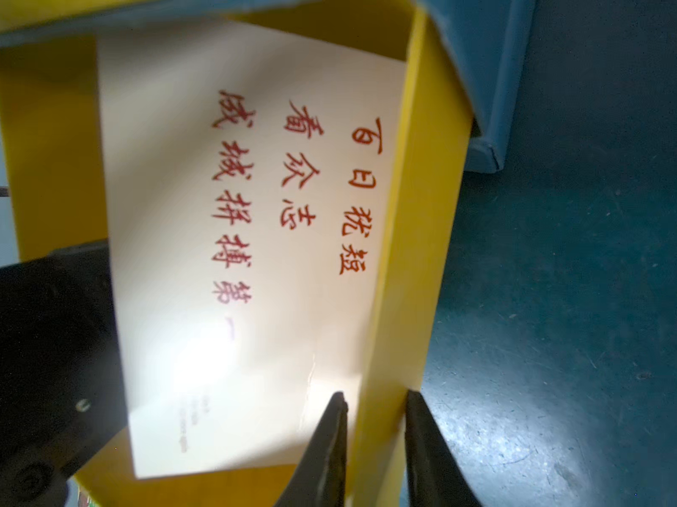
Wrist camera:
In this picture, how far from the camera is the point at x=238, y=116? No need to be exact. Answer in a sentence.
Relative to the camera, the point at x=238, y=116 sits at a depth of 10cm.
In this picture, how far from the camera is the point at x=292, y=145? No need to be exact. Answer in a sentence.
Relative to the camera, the point at x=292, y=145 sits at a depth of 10cm.
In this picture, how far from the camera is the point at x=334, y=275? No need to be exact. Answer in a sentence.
Relative to the camera, the point at x=334, y=275 sits at a depth of 11cm.
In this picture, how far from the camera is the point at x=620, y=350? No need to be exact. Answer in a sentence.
Relative to the camera, the point at x=620, y=350 sits at a depth of 13cm.
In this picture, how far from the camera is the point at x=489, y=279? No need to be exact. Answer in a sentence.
Relative to the camera, the point at x=489, y=279 sits at a depth of 17cm.
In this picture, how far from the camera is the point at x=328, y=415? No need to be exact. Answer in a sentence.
Relative to the camera, the point at x=328, y=415 sits at a depth of 8cm.
